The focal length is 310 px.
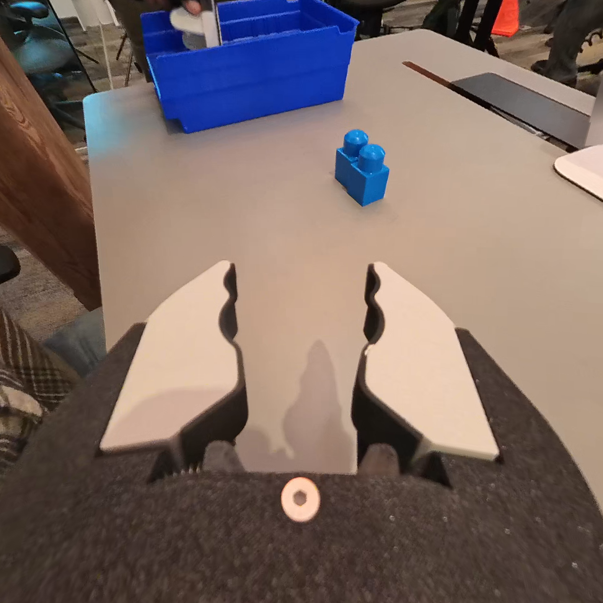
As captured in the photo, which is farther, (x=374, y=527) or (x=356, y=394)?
(x=356, y=394)

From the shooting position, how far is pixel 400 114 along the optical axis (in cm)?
46.4

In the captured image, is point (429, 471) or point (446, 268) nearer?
point (429, 471)

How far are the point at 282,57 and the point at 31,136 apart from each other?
509 millimetres

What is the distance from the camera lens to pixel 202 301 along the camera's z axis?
0.328 feet

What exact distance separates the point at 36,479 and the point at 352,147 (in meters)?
0.352

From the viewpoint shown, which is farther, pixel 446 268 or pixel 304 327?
pixel 446 268

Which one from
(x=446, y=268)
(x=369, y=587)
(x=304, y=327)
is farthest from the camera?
(x=446, y=268)

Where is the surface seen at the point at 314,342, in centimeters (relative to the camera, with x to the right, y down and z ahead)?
(1.1, 3.3, 25.4)

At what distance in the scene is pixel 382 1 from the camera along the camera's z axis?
5.931 ft

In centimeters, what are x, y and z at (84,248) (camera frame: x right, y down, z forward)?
(-54.4, -13.7, 77.5)

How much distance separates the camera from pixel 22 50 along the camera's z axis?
1660 mm

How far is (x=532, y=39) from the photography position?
268.8 cm

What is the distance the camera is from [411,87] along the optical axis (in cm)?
51.8

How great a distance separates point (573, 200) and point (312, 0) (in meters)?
0.508

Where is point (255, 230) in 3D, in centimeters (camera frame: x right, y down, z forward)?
(-5.0, -7.8, 33.1)

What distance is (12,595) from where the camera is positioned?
45 millimetres

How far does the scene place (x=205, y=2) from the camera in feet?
1.278

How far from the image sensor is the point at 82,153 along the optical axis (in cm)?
183.8

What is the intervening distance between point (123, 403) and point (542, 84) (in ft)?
2.443

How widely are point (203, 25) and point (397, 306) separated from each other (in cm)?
51.1

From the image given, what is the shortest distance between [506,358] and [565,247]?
0.155 m

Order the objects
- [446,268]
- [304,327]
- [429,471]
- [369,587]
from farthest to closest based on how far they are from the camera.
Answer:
[446,268] > [304,327] > [429,471] > [369,587]
